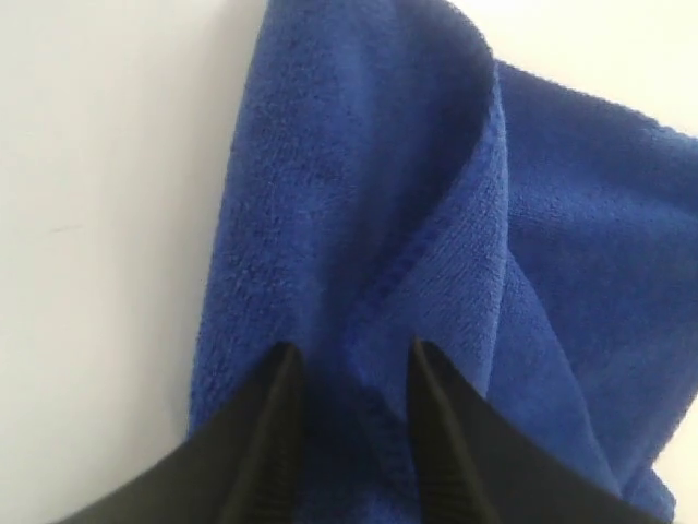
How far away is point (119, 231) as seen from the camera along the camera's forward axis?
0.120 meters

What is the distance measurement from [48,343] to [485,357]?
0.096m

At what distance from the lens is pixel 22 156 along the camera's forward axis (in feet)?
0.363

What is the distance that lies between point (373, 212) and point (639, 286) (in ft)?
0.312

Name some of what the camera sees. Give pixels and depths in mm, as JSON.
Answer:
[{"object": "towel", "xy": [360, 164], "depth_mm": 130}]

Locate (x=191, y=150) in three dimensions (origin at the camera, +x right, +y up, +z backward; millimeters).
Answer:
(-38, 21, -132)

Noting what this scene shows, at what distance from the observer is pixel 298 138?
0.120m

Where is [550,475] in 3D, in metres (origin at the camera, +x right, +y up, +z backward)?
(0.026, -0.030, -0.069)

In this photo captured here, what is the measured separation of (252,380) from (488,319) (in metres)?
0.060

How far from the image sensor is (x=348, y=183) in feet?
0.422

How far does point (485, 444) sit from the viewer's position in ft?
0.252

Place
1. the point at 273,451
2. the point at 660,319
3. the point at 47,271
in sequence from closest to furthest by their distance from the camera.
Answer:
the point at 273,451, the point at 47,271, the point at 660,319

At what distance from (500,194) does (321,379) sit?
6.1 cm

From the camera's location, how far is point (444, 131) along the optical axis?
0.441 ft

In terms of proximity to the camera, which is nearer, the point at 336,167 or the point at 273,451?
the point at 273,451

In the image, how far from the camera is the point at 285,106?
0.392ft

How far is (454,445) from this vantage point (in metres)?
0.077

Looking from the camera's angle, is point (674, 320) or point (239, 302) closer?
point (239, 302)
